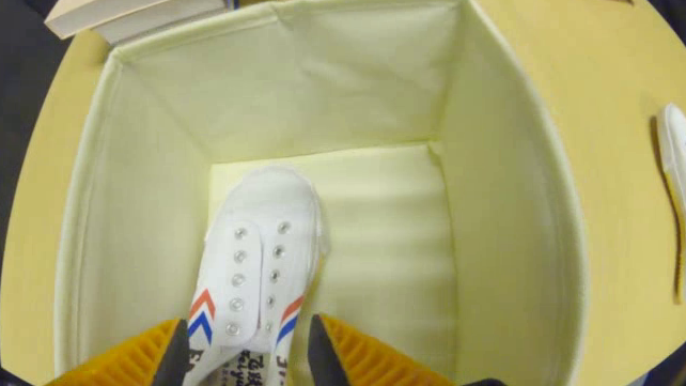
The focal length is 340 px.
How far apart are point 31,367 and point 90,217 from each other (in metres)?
0.335

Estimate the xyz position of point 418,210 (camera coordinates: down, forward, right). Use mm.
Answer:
(15, 258, 58)

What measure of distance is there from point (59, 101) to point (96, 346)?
1.494 ft

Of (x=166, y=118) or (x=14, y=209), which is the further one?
(x=14, y=209)

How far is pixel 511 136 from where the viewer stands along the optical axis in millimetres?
140

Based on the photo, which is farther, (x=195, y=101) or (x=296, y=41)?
(x=195, y=101)

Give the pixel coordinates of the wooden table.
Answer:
[616, 78]

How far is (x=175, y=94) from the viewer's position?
0.594ft

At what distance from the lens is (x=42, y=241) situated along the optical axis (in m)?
0.278

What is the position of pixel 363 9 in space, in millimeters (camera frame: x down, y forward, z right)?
(-97, 140, 16)

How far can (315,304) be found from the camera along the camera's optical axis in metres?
0.243

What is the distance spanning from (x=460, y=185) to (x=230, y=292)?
0.546 feet

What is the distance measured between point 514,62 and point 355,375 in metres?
0.143

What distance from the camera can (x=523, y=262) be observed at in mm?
138

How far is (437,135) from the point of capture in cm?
26.0

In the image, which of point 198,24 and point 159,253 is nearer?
point 198,24

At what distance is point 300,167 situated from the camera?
0.905 ft

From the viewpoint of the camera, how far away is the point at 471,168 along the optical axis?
0.654 ft

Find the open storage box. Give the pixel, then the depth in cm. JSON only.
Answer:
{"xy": [521, 216], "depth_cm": 14.0}
